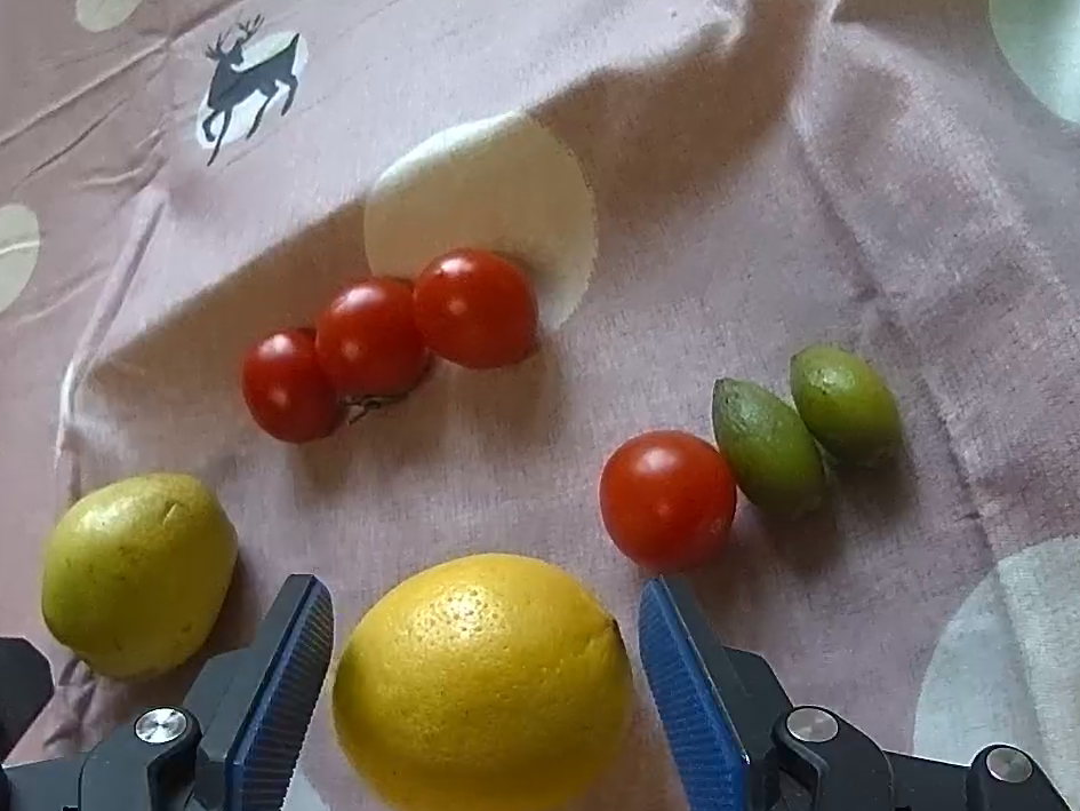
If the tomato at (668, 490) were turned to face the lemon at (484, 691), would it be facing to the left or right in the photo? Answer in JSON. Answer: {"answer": "left"}
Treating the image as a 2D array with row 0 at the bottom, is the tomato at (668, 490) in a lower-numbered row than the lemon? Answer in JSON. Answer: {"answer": "no"}
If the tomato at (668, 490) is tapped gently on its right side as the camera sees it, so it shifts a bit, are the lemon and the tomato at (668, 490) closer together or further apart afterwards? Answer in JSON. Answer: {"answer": "closer together"}
